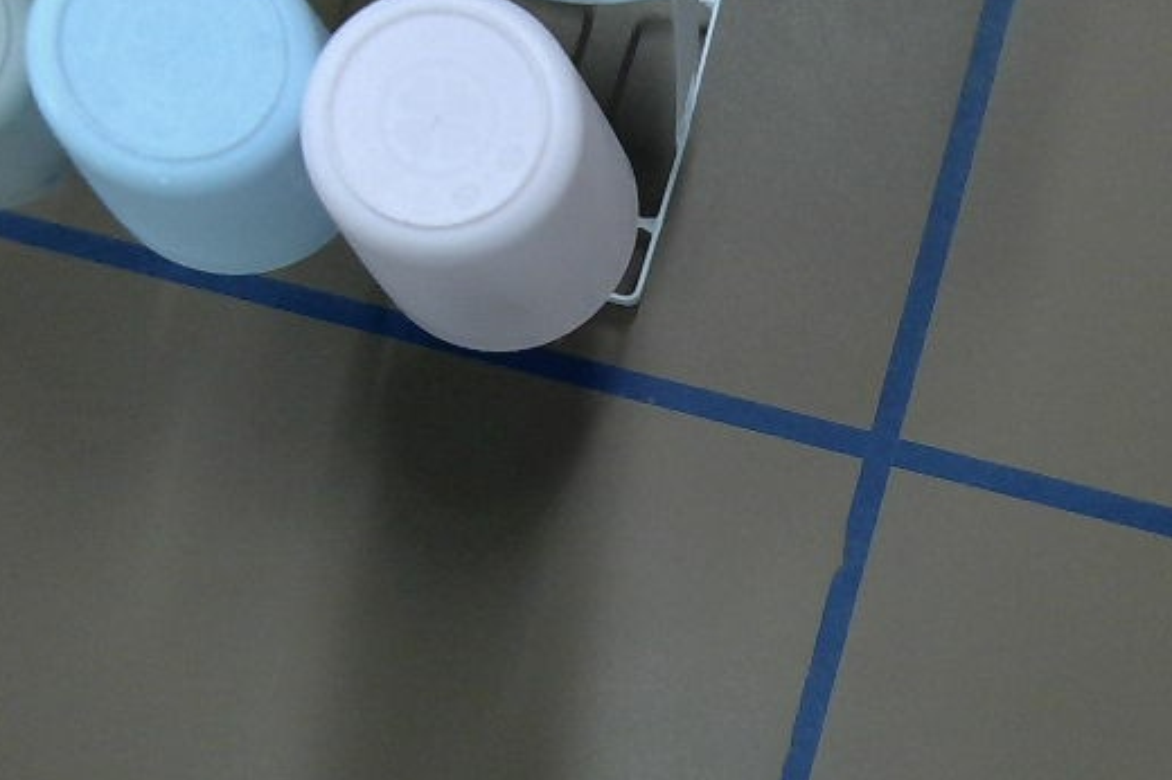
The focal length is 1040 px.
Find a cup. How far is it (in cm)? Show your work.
Pixel: (469, 172)
Edges: (349, 243), (588, 94)
Span in pixels = √((588 − 349)² + (243 − 94)²) = 282 px
Physical span ≈ 5.7 cm
Depth = focal length × physical span / span in pixels = 1040 × 5.7 / 282 = 21.0 cm
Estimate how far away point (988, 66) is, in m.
0.360
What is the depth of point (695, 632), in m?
0.363
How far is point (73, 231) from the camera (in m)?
0.371
